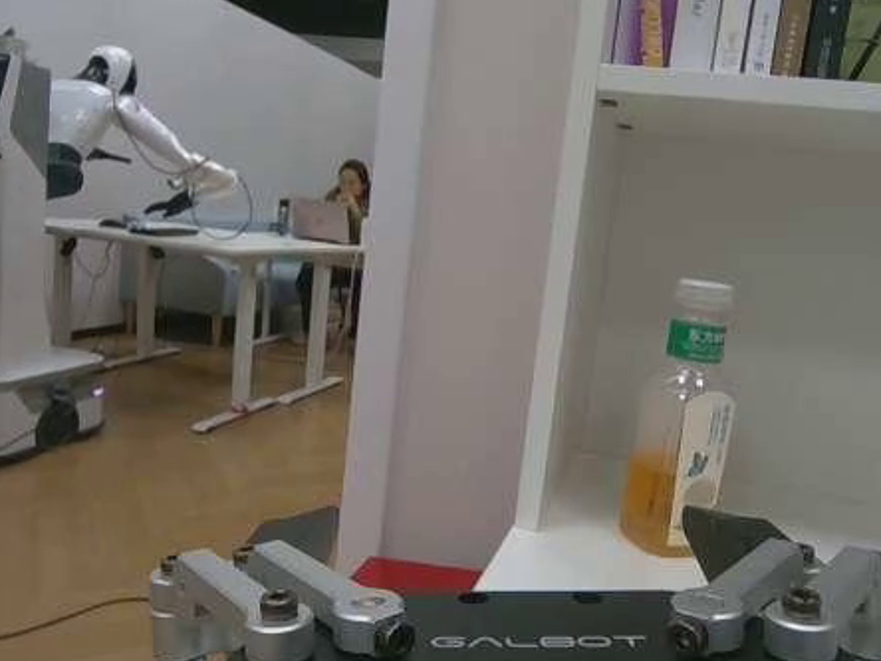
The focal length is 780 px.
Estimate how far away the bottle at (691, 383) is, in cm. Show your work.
Actual size ≈ 20.3 cm
Edges: (659, 555), (711, 282)
Apparent size = √((711 − 659)² + (555 − 282)²) = 278 px
Distance = focal length × actual size ÷ apparent size = 780 × 20.3 ÷ 278 = 57.0 cm
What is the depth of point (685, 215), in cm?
76.3
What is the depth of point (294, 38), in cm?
587.2
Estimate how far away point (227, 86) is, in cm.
530.1
